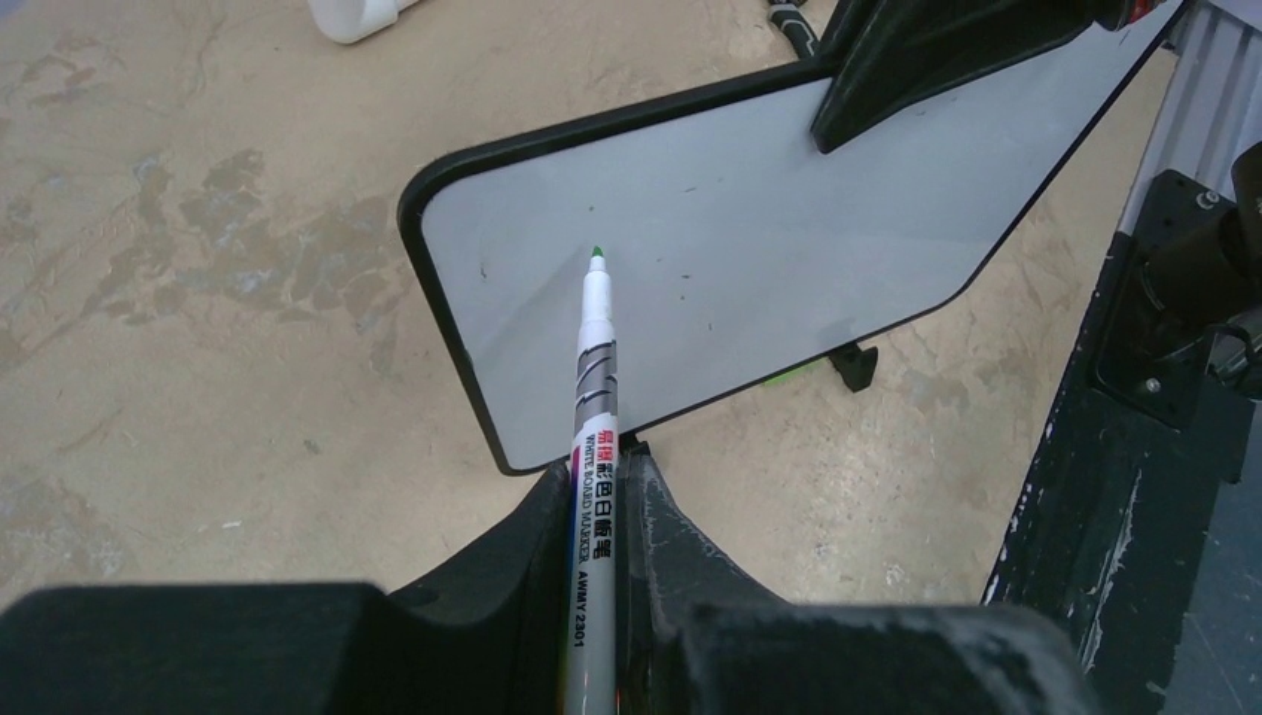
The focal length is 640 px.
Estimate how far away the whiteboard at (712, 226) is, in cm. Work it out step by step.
True span ≈ 27.6 cm
Edge pixels: (444, 331), (1137, 63)
Apparent span = √((1137 − 444)² + (331 − 63)²) = 743 px
Distance from the camera = focal length × true span / apparent span = 640 × 27.6 / 743 = 23.8 cm
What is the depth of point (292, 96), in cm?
41.0
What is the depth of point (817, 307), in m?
0.31
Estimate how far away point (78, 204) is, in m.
0.37
